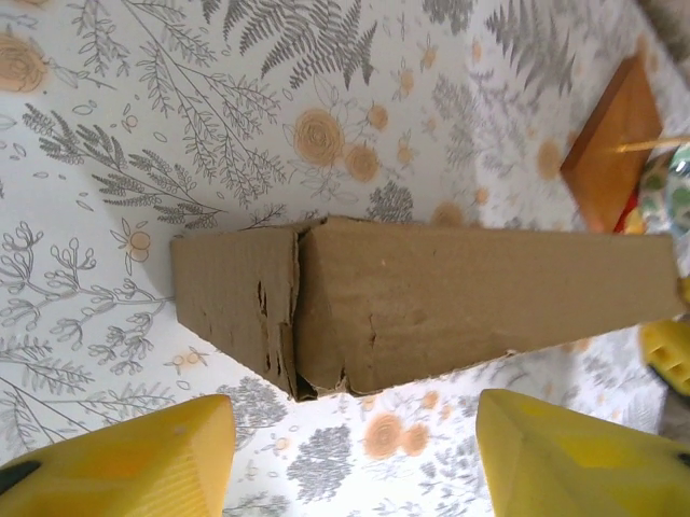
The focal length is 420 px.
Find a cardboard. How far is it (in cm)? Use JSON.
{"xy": [334, 304], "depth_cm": 12.2}
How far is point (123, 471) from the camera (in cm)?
7.3
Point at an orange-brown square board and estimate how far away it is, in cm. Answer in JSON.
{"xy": [599, 175], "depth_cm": 49.4}
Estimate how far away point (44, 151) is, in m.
0.214
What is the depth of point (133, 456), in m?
0.073
